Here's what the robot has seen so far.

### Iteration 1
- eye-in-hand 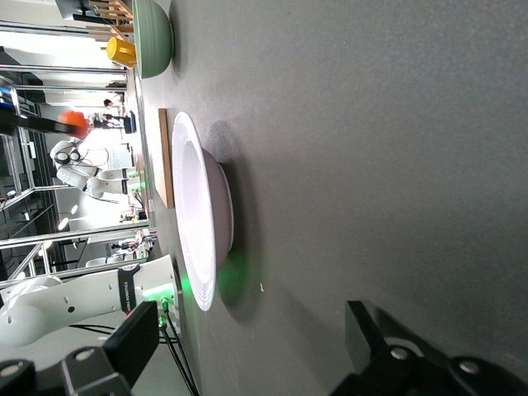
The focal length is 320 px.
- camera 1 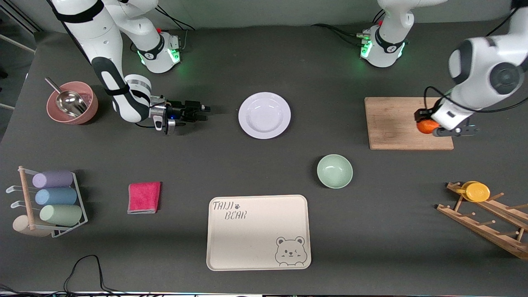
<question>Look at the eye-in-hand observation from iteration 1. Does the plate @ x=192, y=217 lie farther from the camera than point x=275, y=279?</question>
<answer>yep</answer>

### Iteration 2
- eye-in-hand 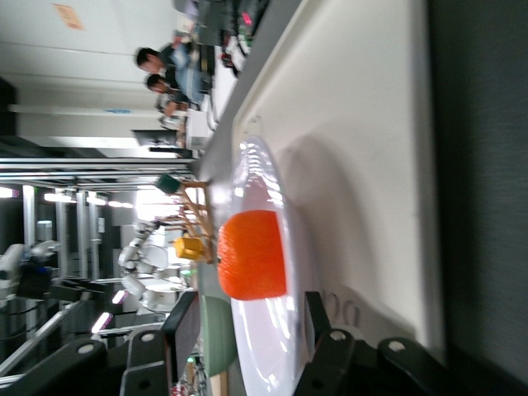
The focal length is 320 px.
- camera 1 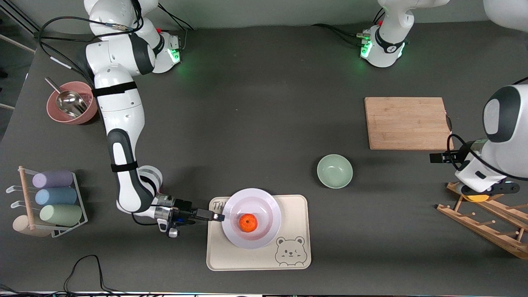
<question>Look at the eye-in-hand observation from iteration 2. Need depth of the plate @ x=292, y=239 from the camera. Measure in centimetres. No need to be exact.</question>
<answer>17 centimeters</answer>

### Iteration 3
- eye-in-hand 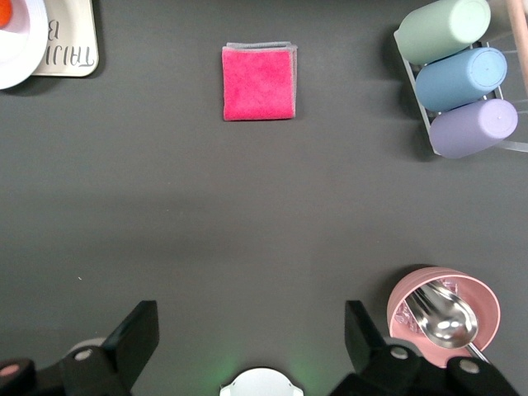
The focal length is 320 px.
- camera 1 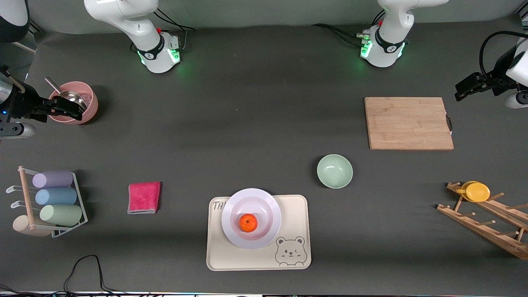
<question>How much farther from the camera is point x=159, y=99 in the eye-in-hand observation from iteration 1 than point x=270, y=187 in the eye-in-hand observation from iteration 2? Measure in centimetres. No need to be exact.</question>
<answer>59 centimeters</answer>
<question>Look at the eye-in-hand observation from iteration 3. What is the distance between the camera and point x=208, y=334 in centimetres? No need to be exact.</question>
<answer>68 centimeters</answer>
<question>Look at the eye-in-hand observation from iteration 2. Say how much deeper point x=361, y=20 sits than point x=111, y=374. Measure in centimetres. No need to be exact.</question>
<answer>5 centimeters</answer>
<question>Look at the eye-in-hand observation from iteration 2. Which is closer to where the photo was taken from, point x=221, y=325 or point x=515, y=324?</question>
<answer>point x=515, y=324</answer>
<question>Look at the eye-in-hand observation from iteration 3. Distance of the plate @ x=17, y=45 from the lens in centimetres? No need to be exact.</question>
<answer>52 centimeters</answer>
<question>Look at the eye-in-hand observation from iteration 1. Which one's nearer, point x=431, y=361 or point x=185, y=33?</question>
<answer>point x=431, y=361</answer>
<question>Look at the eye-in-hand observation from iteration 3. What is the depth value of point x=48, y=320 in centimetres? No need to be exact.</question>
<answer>67 centimeters</answer>
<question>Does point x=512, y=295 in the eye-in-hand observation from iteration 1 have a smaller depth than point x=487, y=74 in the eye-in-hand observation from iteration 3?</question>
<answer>yep</answer>
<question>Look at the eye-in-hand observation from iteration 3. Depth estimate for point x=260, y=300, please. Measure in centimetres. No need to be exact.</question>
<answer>65 centimeters</answer>
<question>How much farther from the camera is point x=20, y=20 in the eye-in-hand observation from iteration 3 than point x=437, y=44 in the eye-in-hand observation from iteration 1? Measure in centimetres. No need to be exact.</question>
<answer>41 centimeters</answer>
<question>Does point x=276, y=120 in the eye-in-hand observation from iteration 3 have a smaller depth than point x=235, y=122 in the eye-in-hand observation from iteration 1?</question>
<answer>nope</answer>
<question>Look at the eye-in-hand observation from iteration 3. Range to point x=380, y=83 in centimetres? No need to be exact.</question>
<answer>54 centimeters</answer>
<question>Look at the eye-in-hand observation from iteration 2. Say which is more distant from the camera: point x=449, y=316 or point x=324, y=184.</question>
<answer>point x=324, y=184</answer>
